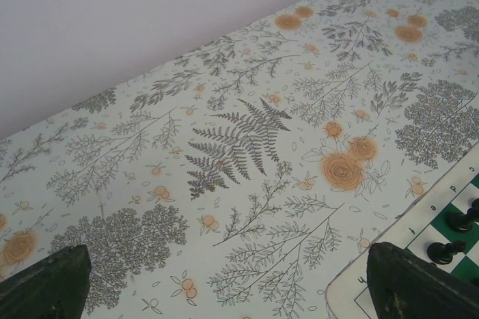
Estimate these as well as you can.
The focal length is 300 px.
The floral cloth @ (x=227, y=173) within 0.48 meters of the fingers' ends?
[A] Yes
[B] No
A
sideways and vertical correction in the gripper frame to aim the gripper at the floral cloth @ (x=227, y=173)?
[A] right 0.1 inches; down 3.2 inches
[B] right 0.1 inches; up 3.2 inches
A
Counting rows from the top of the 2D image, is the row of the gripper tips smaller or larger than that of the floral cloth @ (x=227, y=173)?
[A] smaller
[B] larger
B
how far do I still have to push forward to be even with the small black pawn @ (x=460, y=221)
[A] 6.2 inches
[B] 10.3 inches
A
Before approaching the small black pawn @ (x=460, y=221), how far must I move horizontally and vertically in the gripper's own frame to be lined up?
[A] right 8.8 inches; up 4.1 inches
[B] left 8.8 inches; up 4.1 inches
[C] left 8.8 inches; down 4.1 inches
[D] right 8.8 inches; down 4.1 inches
D
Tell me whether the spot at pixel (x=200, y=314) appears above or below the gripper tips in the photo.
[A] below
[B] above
A
